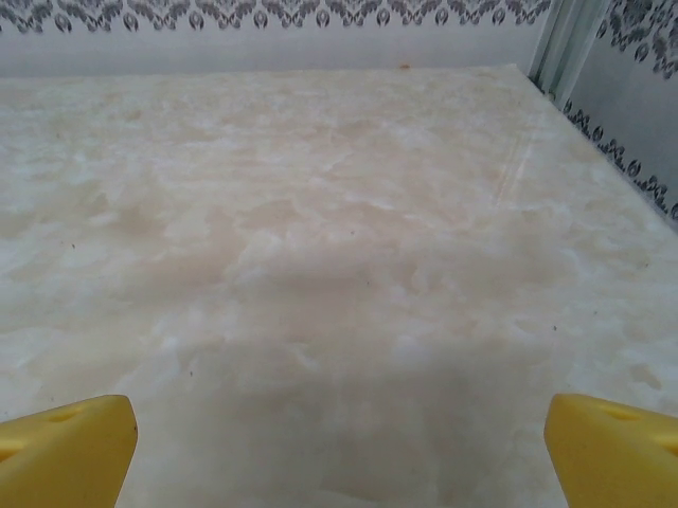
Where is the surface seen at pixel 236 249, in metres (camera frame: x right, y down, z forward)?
(-0.059, -0.005, 0.242)

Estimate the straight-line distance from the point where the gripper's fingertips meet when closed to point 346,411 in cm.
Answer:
8.9

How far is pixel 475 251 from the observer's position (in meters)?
0.245

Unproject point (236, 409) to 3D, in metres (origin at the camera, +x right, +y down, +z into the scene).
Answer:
(-0.044, 0.064, 0.177)

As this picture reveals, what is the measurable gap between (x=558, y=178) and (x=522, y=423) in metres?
0.195

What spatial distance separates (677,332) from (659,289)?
2.9 centimetres

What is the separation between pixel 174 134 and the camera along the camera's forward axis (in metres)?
0.326

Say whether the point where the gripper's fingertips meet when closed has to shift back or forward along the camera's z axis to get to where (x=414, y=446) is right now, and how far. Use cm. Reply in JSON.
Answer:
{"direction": "forward", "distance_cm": 7.4}

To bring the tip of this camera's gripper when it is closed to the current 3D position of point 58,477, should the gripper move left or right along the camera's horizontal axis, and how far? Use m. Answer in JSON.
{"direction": "left", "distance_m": 0.048}

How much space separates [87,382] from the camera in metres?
0.183

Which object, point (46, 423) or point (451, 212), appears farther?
point (451, 212)

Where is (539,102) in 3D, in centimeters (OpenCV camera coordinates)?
(18.5, -14.4, 38.1)

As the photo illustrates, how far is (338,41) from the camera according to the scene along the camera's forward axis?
1.372 ft

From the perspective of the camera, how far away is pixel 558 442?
90 mm

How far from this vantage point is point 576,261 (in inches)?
9.49

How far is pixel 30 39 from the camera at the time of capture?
383mm

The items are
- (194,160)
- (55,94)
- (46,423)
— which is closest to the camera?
(46,423)

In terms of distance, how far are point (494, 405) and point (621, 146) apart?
0.328 m

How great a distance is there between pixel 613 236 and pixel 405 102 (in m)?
0.205

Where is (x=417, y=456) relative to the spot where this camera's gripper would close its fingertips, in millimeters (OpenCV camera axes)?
(31, 44, 72)

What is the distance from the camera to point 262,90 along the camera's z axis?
0.381m

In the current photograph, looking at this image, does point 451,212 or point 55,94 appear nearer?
point 451,212

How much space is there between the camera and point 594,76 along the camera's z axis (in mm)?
408

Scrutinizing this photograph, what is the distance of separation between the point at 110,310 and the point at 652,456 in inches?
8.67

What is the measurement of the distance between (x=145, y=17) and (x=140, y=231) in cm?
25.2

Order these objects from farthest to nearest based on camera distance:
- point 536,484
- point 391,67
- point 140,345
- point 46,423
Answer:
point 391,67 → point 140,345 → point 536,484 → point 46,423

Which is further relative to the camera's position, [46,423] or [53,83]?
[53,83]
